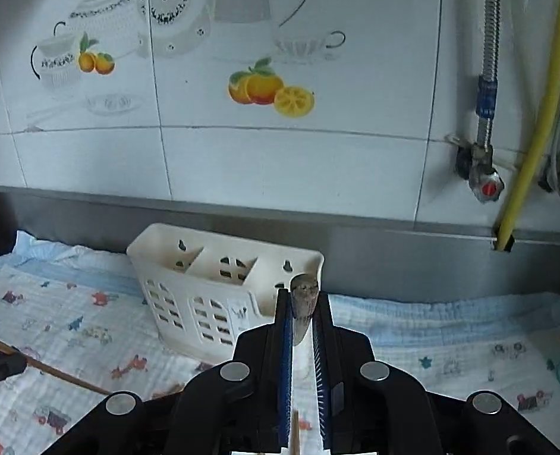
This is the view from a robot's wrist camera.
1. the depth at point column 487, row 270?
Around 42.5 centimetres.
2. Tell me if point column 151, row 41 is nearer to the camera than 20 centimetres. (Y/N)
N.
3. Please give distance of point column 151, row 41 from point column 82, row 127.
Roughly 17.6 centimetres.
